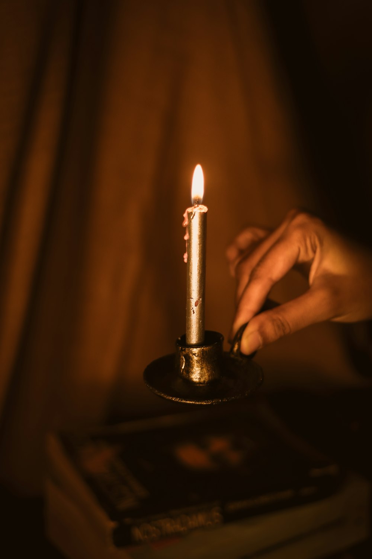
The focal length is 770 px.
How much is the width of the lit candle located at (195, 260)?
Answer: 13 mm
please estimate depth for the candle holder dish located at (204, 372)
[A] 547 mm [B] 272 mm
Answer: A
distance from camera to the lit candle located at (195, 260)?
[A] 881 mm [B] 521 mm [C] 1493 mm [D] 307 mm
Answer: B
